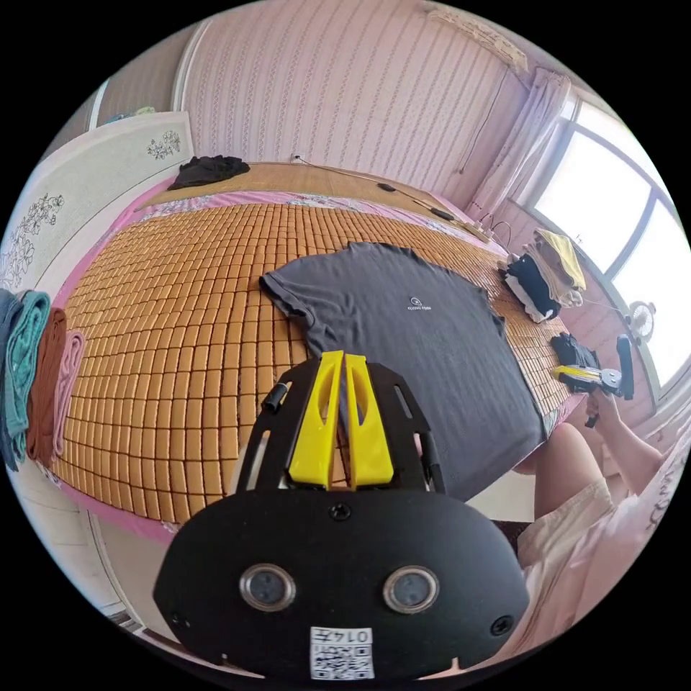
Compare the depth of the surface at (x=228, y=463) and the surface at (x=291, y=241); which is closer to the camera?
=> The surface at (x=228, y=463)
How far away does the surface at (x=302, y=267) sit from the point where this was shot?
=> 0.362 meters
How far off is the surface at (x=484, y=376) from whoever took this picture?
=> 0.326 meters
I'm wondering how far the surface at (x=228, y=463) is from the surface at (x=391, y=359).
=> 0.252 meters
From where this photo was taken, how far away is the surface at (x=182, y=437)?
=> 0.172 meters
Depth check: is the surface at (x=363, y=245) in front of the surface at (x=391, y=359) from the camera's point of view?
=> No
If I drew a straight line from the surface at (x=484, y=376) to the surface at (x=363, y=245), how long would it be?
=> 0.403 meters
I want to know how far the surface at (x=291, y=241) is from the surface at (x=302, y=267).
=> 0.111 meters
